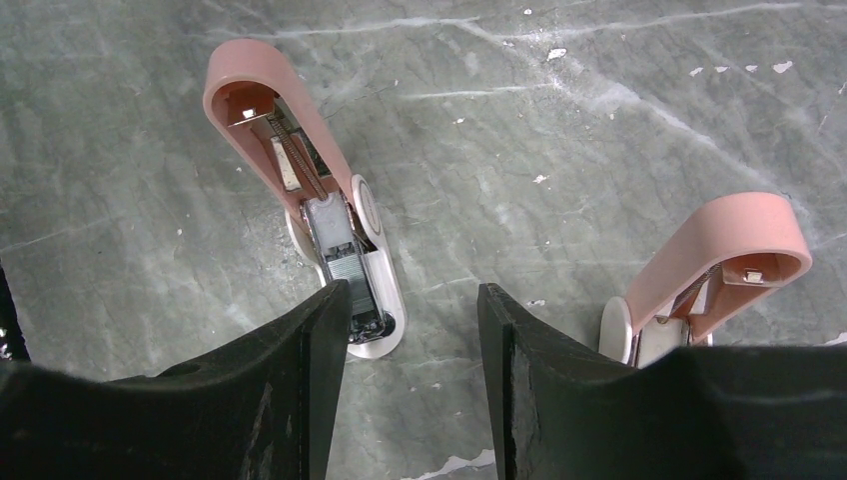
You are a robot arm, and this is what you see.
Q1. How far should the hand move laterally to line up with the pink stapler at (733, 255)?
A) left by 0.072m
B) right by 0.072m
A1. B

